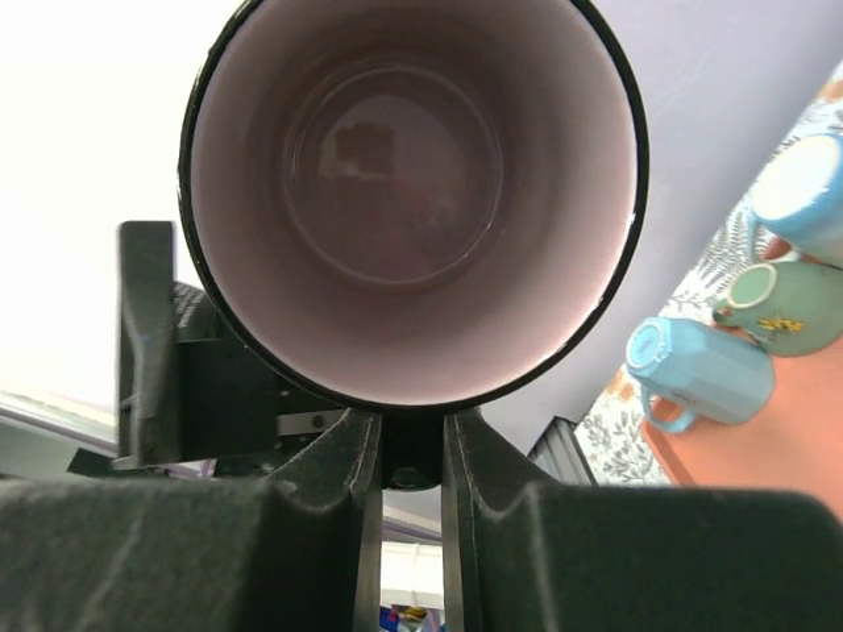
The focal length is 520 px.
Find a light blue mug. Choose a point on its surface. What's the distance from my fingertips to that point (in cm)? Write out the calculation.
Where the fingertips would meet: pixel (417, 388), depth ≈ 14.9 cm
Light blue mug: pixel (709, 371), depth ≈ 44.9 cm
Ahead = object depth - fingertip depth = 44.9 - 14.9 = 30.0 cm
Right of the fingertips ≈ 25.3 cm
Down from the fingertips ≈ 2.5 cm
Total distance = √(ahead² + right² + down²) = √(30.0² + 25.3² + 2.5²) = 39.3 cm
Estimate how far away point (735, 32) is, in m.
0.589
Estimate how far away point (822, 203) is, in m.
0.386
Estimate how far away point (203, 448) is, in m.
0.209
